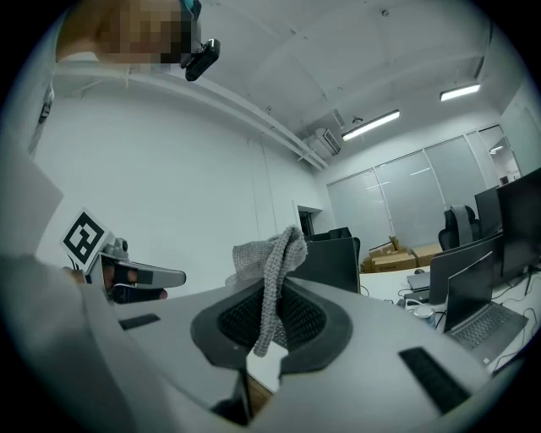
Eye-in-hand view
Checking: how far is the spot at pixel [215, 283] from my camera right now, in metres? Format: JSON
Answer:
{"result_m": 1.028}
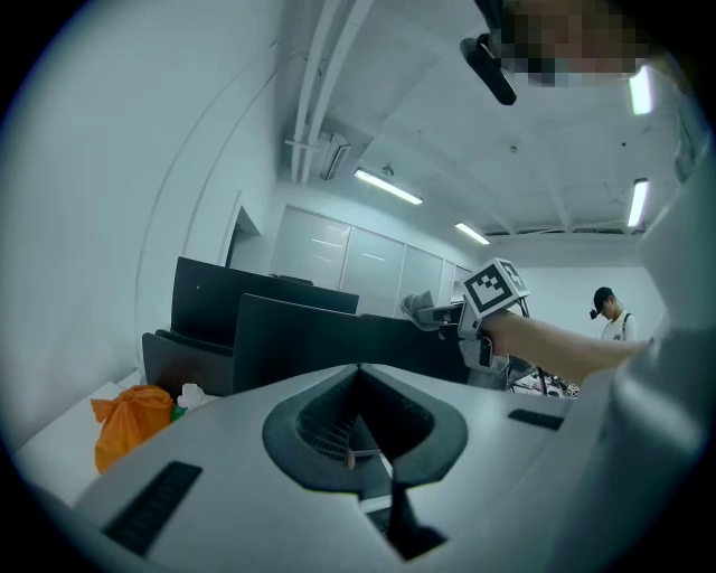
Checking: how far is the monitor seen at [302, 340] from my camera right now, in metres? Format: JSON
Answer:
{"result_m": 0.267}
